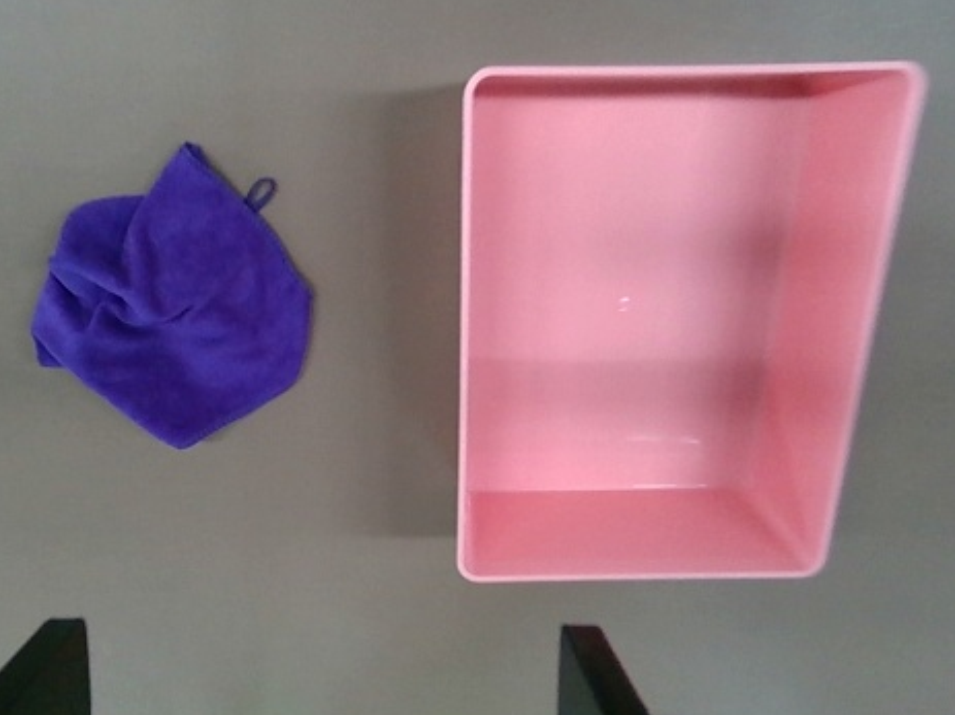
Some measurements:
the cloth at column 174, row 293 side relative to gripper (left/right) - Left
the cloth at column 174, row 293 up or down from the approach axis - Up
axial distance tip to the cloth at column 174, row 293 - 388mm
